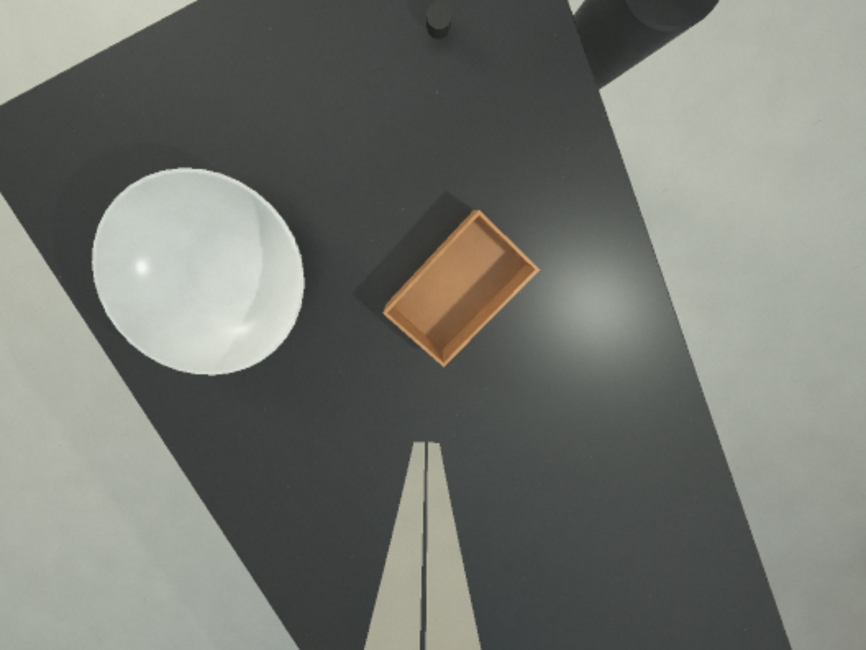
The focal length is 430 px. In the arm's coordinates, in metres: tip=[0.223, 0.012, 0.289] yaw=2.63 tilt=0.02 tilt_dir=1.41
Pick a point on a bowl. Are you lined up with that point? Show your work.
Bowl: at (197, 271)
Going straight down, the gripper lands at: (426, 284)
Error right in the image ≈ -0.222 m
Error up in the image ≈ 0.008 m
Image right, in the arm's axes = (cos(yaw), sin(yaw)) = (cos(2.63), sin(2.63)) = (-0.872, 0.490)
Image up, in the arm's axes = (-sin(yaw), cos(yaw)) = (-0.490, -0.872)
Move = error right × image right + error up × image up = -0.222 × (-0.872, 0.490) + 0.008 × (-0.490, -0.872) = (0.190, -0.116) m
New position = tip + move = (0.223, 0.012) + (0.190, -0.116) = (0.413, -0.104) m
Distance to move = √(0.190² + (-0.116)²) = 0.223 m
Lined up (within 0.02 m)? 0.223 ≥ 0.02, so no
